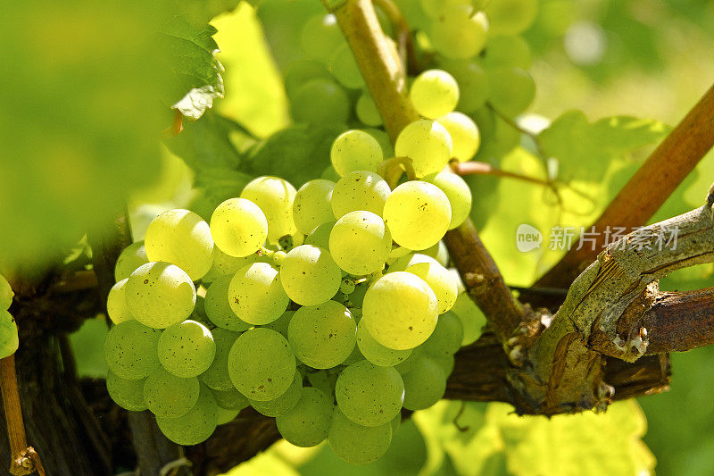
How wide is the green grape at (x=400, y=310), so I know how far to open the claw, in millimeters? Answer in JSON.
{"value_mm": 16}

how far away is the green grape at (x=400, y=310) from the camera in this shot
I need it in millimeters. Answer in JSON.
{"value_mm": 201}

